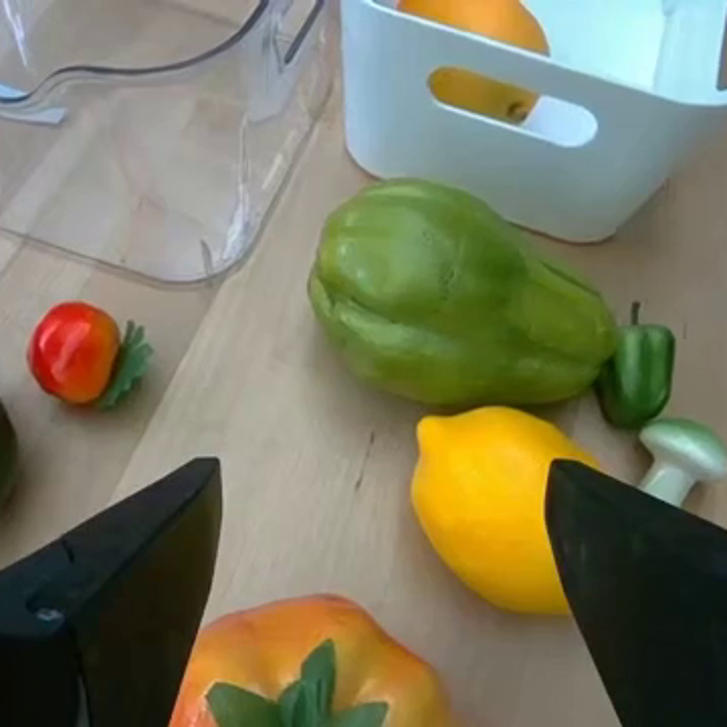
With the camera turned upside down around its lens axis, which side of the small shiny red strawberry at (75, 352) would the small dark green pepper at (639, 372) be on, right or left?
Options: right | left
left
A curtain drawn sideways across the camera's view hides the small dark green pepper at (639, 372) sooner than the small shiny red strawberry at (75, 352). Was it drawn from the right or left?
Options: left | right
right
